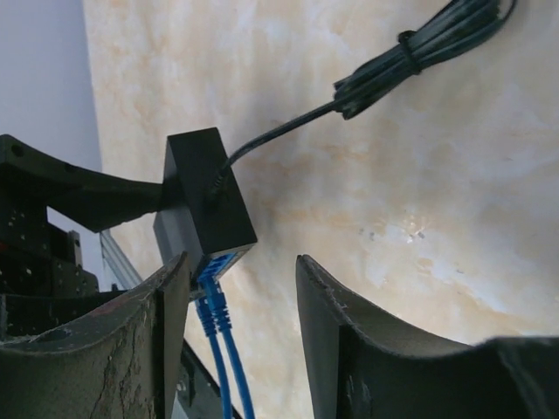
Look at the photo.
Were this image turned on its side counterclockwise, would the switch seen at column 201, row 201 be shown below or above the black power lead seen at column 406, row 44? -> Below
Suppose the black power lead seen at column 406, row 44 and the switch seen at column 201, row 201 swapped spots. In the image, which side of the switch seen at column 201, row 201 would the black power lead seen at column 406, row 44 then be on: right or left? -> Left
